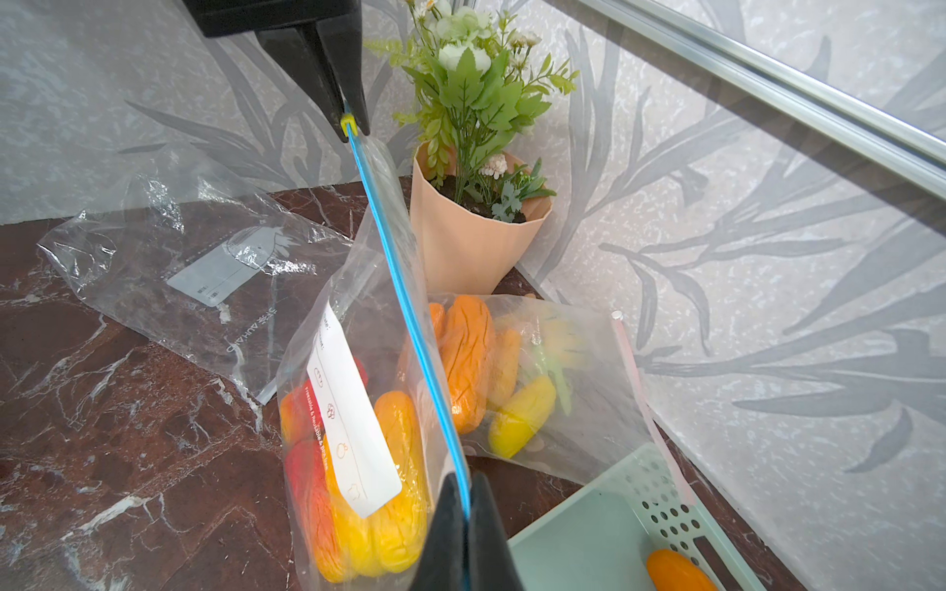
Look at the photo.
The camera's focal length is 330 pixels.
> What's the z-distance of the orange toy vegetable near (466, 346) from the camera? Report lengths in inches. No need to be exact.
14 inches
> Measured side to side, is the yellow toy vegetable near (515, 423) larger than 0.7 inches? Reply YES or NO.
YES
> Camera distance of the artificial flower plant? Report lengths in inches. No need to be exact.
14 inches
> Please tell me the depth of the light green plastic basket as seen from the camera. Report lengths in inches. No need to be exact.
15 inches
